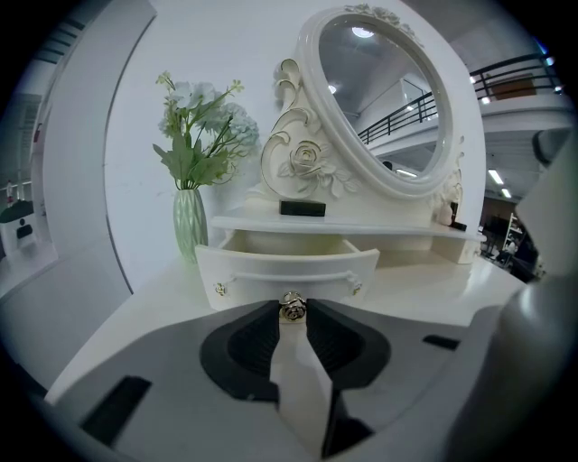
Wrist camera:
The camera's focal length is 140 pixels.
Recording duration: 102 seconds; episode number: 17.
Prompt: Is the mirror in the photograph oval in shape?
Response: Yes, it is oval.

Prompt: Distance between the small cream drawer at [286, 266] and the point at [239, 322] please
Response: It's about 2 inches.

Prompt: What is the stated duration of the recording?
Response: 102 seconds

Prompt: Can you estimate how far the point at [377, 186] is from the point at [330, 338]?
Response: It comes to 12 inches.

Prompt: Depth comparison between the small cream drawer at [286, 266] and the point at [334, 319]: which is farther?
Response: Probably the small cream drawer at [286, 266].

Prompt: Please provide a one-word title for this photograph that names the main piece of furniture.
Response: Vanity

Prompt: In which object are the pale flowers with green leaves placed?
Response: The flowers are placed in a light green vase.

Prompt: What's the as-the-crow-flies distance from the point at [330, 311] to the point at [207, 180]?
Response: approx 9 inches

